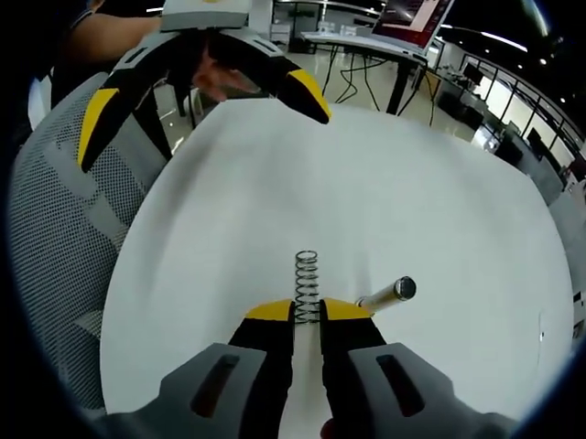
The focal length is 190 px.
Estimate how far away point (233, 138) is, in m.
0.23
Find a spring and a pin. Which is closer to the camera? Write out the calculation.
Spring: pixel (306, 273), depth ≈ 13.5 cm
Pin: pixel (389, 294), depth ≈ 7.8 cm
Comparison: 7.8 < 13.5
Closer: pin
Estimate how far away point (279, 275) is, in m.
0.13
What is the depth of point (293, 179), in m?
0.19
